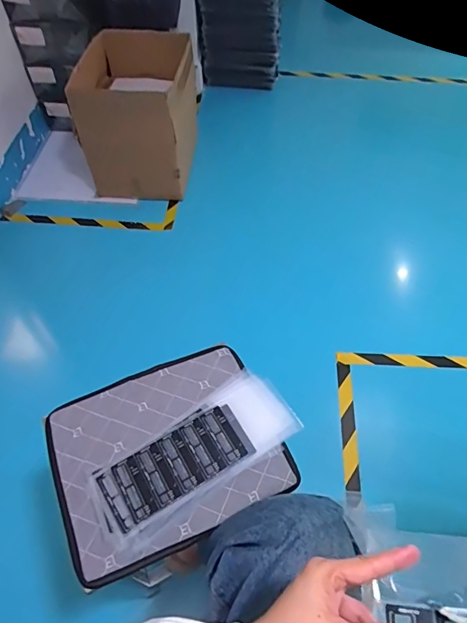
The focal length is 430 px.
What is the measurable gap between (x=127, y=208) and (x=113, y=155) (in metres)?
0.194

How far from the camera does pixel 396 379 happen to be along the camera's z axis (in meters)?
1.213

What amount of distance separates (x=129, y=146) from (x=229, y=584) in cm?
144.1

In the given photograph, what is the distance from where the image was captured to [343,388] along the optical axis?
119.5cm

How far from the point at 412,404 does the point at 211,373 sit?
718mm

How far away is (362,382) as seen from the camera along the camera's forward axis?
120.8 cm

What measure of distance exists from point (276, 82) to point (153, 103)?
94.9cm

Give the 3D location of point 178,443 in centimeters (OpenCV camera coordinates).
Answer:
(-8.1, 19.6, 64.5)

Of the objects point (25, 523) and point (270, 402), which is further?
point (25, 523)

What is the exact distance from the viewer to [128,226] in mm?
1611

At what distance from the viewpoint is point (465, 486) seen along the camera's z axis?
1087mm

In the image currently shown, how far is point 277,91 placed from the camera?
7.019 feet

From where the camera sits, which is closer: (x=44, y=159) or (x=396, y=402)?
(x=396, y=402)

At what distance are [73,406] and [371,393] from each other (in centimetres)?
81.9

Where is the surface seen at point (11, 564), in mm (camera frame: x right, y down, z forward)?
(-781, 889, 1525)

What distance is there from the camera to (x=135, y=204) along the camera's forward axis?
1.641 metres

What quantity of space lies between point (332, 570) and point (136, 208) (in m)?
1.490

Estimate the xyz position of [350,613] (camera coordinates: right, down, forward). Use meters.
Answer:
(0.094, 0.242, 0.348)

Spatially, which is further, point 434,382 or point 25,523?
point 25,523

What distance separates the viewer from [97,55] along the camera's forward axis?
160.6 cm

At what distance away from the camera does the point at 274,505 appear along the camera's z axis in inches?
20.11

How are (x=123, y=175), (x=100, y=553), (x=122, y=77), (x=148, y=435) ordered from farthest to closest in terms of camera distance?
(x=122, y=77) > (x=123, y=175) > (x=148, y=435) > (x=100, y=553)

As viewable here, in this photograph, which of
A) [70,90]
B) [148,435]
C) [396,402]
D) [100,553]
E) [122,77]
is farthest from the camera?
[122,77]
